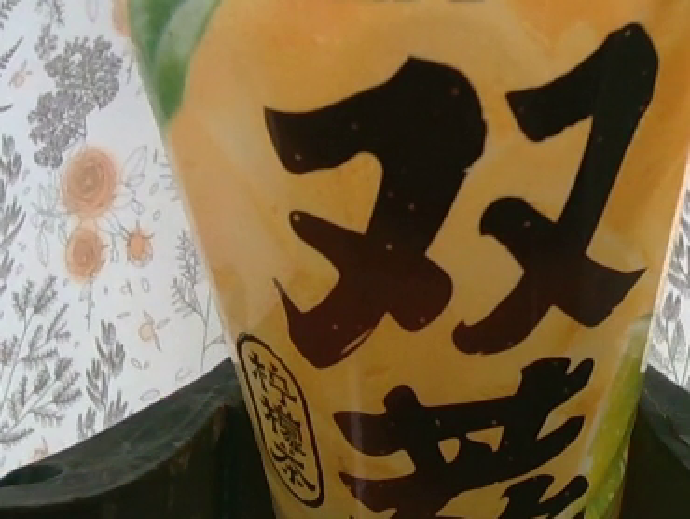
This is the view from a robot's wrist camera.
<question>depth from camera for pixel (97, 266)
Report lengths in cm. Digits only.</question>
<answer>44.3</answer>
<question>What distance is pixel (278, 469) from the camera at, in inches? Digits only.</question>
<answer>3.6</answer>
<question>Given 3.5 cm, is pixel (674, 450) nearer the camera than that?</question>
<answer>No.</answer>
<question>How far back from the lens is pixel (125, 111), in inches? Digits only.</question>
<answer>17.6</answer>
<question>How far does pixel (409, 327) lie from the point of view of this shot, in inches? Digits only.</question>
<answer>2.5</answer>
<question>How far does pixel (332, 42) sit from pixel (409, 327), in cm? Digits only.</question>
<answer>2.5</answer>
